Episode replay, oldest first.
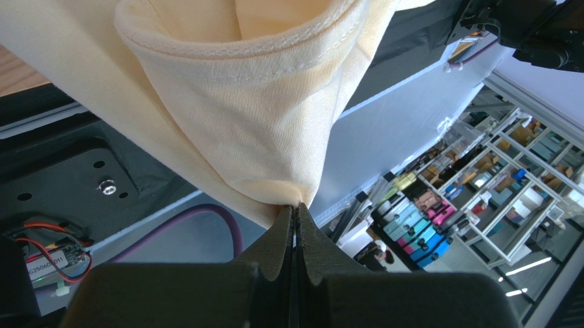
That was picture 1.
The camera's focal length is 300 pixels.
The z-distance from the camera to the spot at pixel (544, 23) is 35.9 cm.
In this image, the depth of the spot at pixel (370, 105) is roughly 40.6 cm.
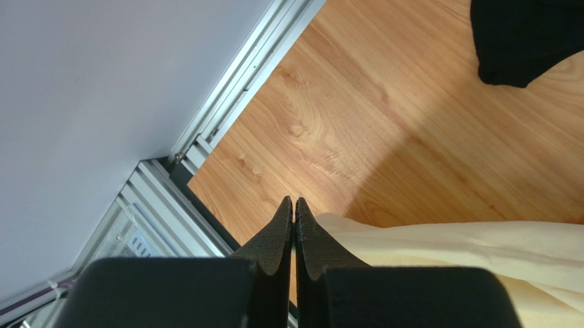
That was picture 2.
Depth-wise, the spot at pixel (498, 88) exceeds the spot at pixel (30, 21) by 6.2 cm.
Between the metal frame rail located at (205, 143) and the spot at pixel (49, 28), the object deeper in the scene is the metal frame rail located at (205, 143).
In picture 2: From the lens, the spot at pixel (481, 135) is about 27.7 cm away.
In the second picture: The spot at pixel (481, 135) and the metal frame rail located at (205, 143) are 32.8 cm apart.
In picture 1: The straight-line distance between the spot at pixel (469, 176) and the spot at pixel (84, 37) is 512.1 cm.
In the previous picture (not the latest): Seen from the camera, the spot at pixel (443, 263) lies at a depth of 404.2 cm.
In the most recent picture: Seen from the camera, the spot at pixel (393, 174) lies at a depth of 31.1 cm.
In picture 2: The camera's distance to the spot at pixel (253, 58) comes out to 36.9 cm.
